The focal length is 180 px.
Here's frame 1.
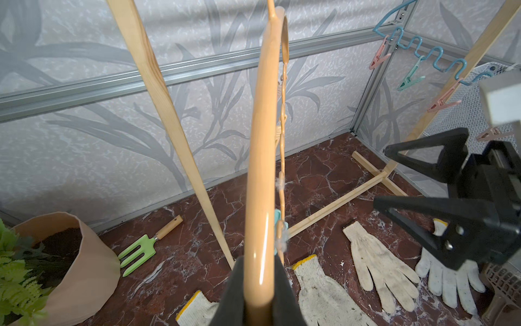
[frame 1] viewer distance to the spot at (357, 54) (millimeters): 637
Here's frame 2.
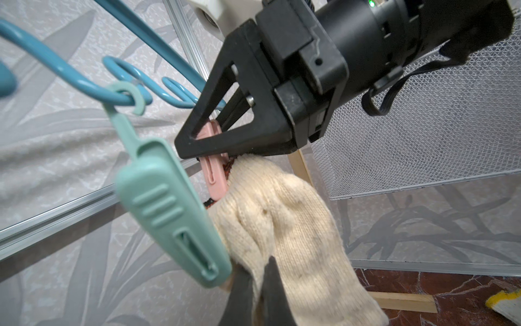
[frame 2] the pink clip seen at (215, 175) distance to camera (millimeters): 124
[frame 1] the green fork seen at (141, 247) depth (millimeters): 525
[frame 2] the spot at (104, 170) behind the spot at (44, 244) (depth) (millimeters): 73
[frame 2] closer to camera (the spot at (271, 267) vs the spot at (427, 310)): spot at (271, 267)
